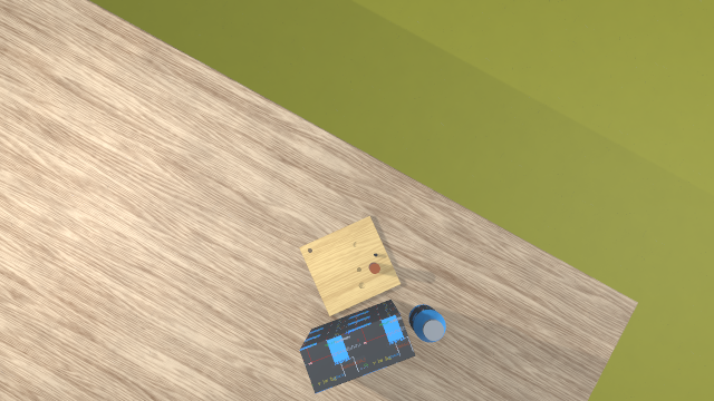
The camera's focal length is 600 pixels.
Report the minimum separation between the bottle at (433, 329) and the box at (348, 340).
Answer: 15 millimeters
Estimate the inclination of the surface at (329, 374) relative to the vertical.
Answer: 90 deg
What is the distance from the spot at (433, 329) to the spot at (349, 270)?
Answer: 198 millimeters
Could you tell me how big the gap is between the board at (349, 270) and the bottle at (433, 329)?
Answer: 46 millimeters
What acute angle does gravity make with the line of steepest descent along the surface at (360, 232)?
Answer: 90 deg
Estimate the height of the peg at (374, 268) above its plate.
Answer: 68 millimeters
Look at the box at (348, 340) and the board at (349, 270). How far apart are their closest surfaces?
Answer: 10 millimeters
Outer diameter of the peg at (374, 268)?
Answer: 17 millimeters
